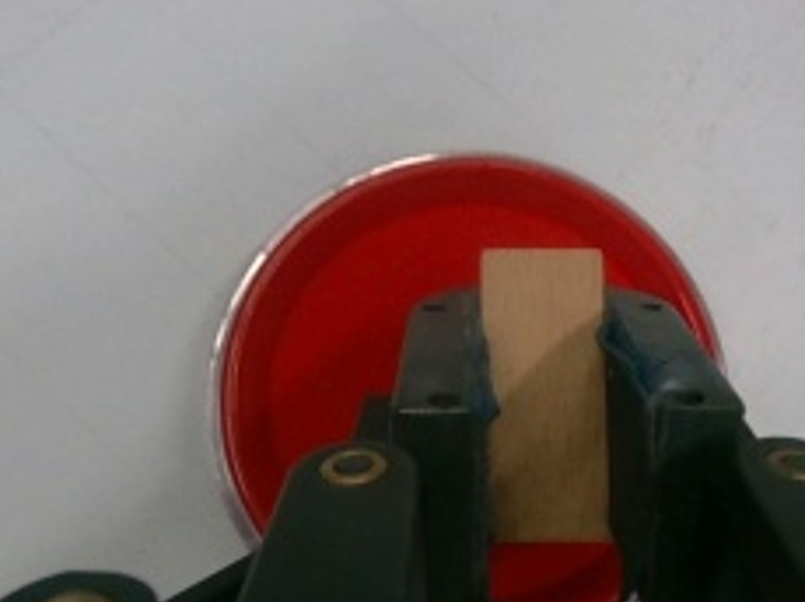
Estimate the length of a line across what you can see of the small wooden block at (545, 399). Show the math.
True size ≈ 3.8 cm
Edges: (541, 248), (549, 539)
Size in the image = √((549 - 541)² + (539 - 248)²) = 291 px
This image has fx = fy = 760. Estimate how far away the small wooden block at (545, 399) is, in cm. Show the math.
Distance from the camera = focal length · true size / size in the image = 760 · 3.8 / 291 = 9.9 cm
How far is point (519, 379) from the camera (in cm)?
9.8
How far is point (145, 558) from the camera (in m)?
0.12
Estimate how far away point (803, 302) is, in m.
0.14
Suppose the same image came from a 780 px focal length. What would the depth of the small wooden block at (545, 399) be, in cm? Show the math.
Distance from the camera = focal length · true size / size in the image = 780 · 3.8 / 291 = 10.2 cm
